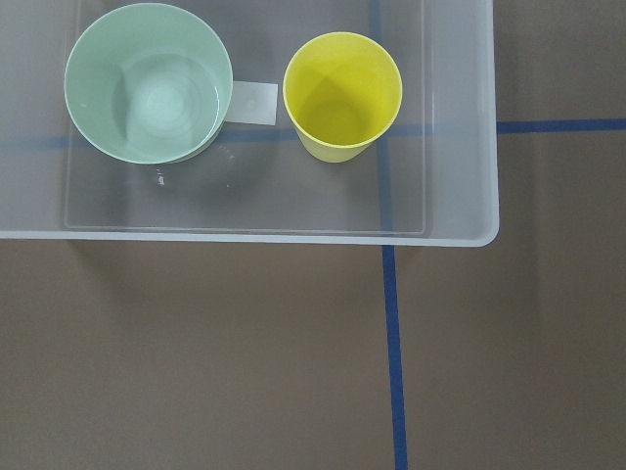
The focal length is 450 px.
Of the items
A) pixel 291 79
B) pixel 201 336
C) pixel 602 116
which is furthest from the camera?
pixel 602 116

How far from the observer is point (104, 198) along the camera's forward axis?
0.364 metres

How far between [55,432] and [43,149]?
217mm

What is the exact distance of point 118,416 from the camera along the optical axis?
351 mm

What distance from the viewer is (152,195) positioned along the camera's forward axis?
1.198 feet

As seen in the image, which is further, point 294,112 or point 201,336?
point 201,336

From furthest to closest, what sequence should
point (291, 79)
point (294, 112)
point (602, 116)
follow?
point (602, 116) → point (294, 112) → point (291, 79)

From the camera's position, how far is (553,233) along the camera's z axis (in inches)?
14.68

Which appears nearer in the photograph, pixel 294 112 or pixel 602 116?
pixel 294 112

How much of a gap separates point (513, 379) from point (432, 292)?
94 millimetres

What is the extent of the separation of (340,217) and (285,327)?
98mm

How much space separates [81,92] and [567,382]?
43.8cm

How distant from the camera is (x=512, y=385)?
362 mm

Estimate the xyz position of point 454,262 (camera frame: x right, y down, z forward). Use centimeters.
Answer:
(11.4, 2.0, 36.9)

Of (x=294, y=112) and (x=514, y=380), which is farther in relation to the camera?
(x=514, y=380)

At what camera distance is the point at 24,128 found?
324 millimetres

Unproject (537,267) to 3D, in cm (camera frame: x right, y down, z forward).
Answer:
(18.2, 2.5, 37.0)

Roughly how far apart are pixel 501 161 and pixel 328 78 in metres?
0.159

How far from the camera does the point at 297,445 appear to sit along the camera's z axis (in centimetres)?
35.4

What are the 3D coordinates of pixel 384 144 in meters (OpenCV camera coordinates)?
(0.059, -0.077, 0.374)

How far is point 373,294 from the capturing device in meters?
0.364

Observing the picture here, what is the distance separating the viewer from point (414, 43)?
1.252 ft

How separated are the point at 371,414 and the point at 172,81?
0.311 metres
